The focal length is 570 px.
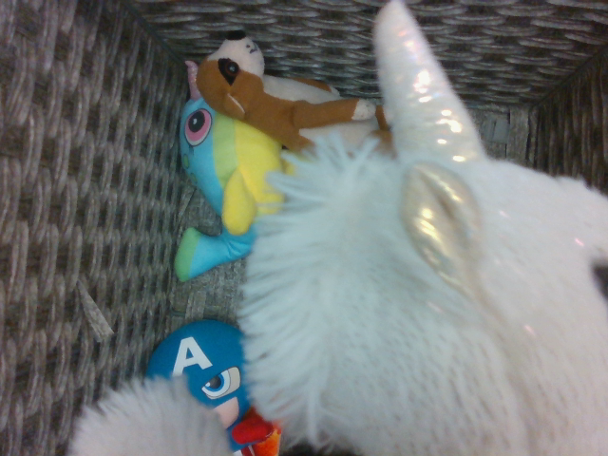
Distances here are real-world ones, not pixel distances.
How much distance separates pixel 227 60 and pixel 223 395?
0.227 meters

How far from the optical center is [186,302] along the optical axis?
0.442 m

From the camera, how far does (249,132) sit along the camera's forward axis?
396 mm

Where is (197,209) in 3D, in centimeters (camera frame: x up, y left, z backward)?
(0.9, 8.4, -44.6)

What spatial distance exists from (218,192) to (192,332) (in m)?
0.101

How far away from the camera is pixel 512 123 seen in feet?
1.479

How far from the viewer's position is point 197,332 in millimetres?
408

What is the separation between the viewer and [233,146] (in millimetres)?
396

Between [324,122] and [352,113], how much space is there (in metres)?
0.019

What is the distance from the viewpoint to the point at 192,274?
42.8 centimetres

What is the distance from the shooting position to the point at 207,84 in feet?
1.237

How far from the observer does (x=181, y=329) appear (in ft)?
1.365

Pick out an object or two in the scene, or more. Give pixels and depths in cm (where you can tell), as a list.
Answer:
- pearly horn (427, 90)
- gold-lined ear (442, 223)
- brown-and-white plush dog (286, 108): 38.3 cm
- yellow-and-blue toy (233, 166): 39.6 cm
- shaggy white mane (313, 267)

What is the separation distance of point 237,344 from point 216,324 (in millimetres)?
23

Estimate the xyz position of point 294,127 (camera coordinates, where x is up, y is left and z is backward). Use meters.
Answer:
(0.062, 0.007, -0.381)
